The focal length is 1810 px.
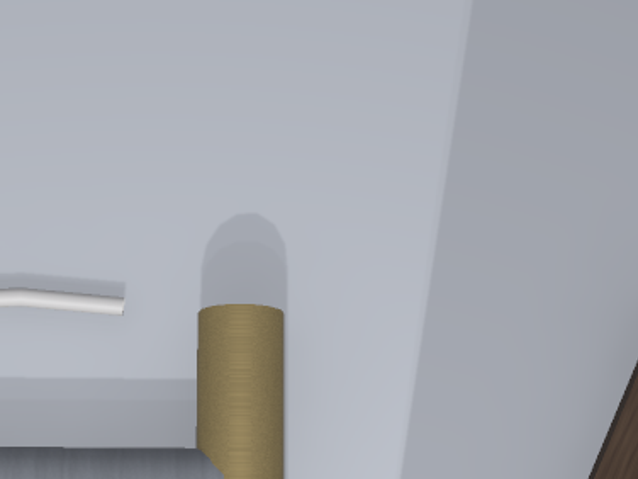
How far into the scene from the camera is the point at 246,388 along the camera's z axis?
21.39 inches

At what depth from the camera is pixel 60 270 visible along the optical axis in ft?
1.89

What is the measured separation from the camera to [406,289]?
0.58 metres

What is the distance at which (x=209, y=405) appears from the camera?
54.5cm
